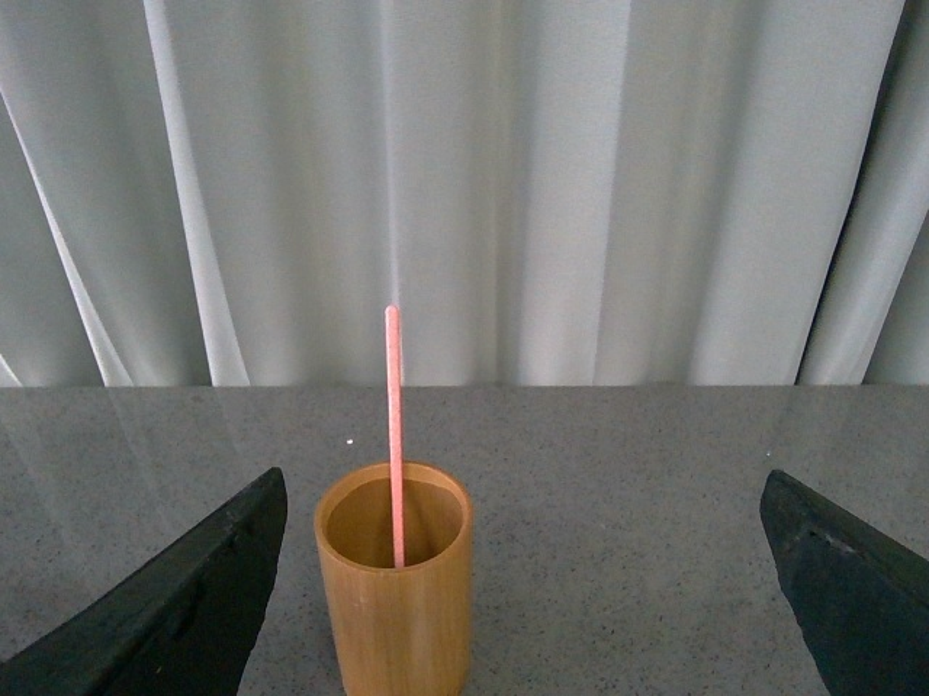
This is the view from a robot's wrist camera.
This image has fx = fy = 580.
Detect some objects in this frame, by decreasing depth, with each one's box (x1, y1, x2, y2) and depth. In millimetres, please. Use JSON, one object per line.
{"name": "gray curtain", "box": [0, 0, 929, 386], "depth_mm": 516}
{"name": "pink straw", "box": [385, 304, 405, 568], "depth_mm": 324}
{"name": "brown cup", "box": [314, 461, 473, 696], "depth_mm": 284}

